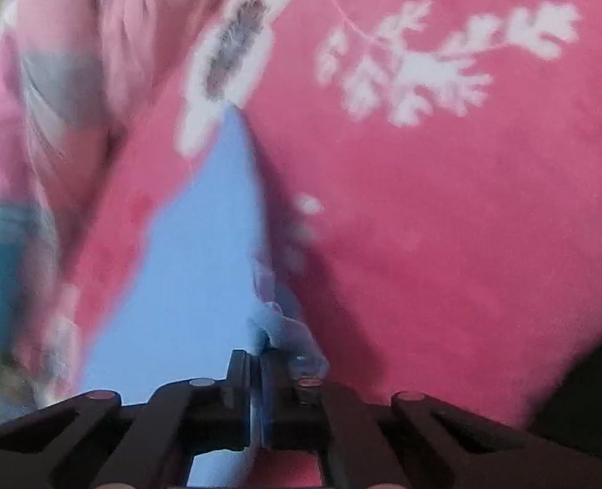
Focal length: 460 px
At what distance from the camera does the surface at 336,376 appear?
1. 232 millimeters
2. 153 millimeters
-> 2
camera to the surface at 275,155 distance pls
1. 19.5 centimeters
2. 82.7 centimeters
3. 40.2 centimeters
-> 1
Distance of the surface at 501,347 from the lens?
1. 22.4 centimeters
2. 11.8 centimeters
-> 2
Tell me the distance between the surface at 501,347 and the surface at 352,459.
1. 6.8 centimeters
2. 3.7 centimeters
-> 1
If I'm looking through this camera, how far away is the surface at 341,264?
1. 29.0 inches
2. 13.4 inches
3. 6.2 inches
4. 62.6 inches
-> 3
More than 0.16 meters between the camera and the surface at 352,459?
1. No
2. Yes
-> 1
